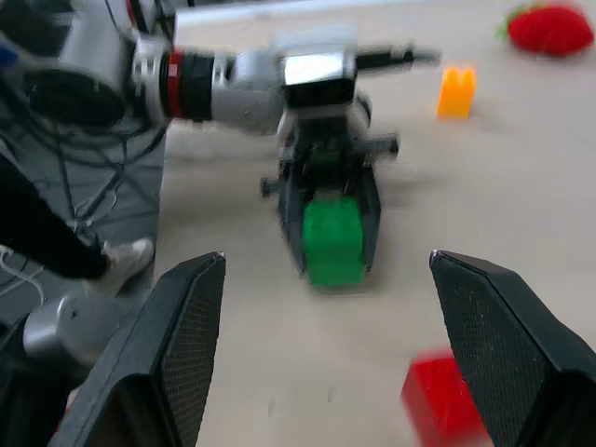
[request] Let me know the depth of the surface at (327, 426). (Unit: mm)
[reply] about 166 millimetres
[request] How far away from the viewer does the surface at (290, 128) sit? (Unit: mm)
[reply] about 277 millimetres
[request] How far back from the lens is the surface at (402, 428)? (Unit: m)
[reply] about 0.163 metres
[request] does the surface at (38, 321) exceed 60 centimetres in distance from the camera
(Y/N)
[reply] N
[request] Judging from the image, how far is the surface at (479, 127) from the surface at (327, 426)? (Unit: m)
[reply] about 0.301 metres
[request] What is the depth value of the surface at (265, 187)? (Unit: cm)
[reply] about 27.5 centimetres
